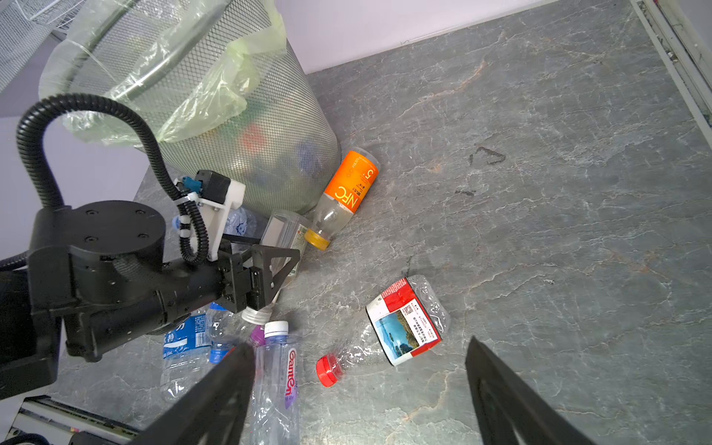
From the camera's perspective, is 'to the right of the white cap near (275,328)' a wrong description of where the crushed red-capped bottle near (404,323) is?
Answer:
No
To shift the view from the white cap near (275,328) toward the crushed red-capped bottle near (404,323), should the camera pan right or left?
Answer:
Right
